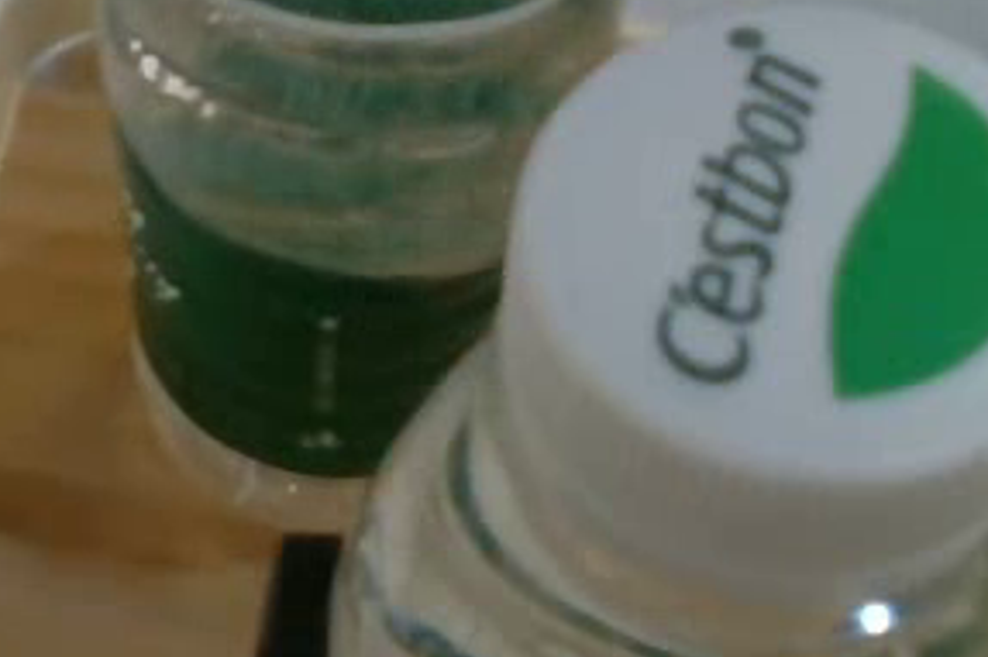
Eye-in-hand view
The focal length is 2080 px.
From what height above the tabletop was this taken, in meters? The camera is at 0.316 metres.
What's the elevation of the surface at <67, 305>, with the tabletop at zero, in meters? Its height is 0.000 metres.
